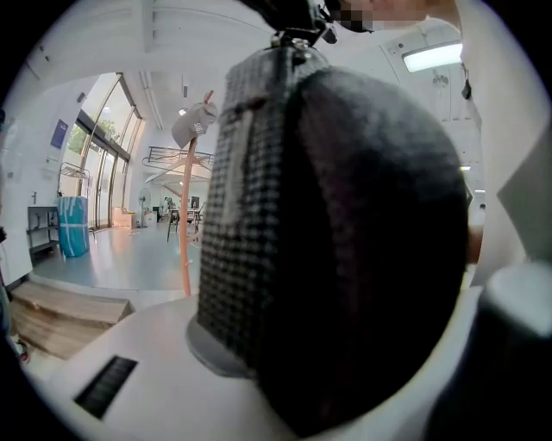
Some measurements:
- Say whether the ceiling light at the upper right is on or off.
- The light is on.
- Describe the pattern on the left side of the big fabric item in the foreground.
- Black and grey houndstooth-like check
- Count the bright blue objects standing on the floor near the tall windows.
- There is one.
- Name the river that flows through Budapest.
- The Danube
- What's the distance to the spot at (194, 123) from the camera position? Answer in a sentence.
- From where the picture was taken, the spot at (194, 123) is about 408 mm away.
